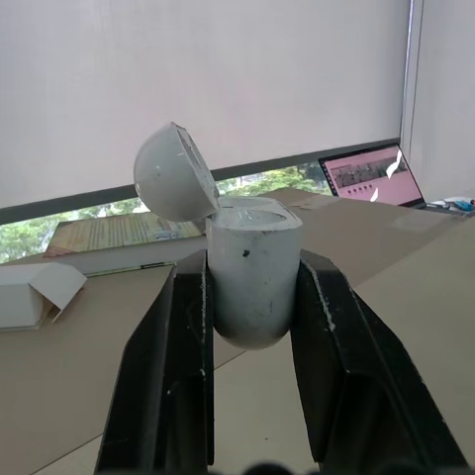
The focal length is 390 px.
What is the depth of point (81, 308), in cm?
39.4
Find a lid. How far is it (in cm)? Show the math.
Pixel: (175, 185)
Endpoints: (150, 137), (193, 220)
Size in the image = √((193 - 150)² + (220 - 137)²) = 93 px
Actual size ≈ 2.0 cm
Depth = focal length × actual size / size in the image = 390 × 2.0 / 93 = 8.4 cm
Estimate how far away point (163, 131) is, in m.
0.08
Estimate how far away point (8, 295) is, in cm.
35.3
